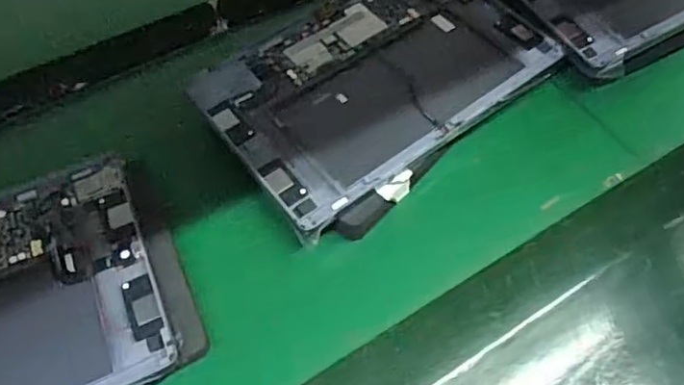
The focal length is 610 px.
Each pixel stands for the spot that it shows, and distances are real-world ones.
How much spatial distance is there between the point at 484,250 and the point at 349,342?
0.374 ft

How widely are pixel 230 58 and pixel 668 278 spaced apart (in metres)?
0.35

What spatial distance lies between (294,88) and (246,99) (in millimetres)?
37

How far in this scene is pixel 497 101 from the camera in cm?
43.7

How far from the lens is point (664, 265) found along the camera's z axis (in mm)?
390

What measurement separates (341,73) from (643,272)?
0.832 ft

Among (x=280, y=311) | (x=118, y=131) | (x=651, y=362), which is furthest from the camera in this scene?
(x=118, y=131)

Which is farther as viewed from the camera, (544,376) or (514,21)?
(514,21)

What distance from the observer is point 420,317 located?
373mm

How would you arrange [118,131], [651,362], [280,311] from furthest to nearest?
1. [118,131]
2. [280,311]
3. [651,362]

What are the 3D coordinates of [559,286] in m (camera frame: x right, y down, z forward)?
(0.137, 0.058, 0.379)

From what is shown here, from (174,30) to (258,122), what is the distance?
149 millimetres

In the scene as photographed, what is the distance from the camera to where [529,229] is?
43.2 centimetres

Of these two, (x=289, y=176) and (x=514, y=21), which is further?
(x=514, y=21)

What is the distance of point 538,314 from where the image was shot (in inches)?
14.73

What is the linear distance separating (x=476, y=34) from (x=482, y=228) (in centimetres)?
16.4

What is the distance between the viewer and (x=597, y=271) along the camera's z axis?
38.1 cm

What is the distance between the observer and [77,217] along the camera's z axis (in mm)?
418

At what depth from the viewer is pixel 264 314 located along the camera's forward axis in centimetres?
40.1

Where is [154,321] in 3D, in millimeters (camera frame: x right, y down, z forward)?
(-111, 76, 375)

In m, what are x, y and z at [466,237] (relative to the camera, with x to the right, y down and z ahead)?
(0.090, 0.031, 0.436)

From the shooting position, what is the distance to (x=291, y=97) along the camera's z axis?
1.479ft
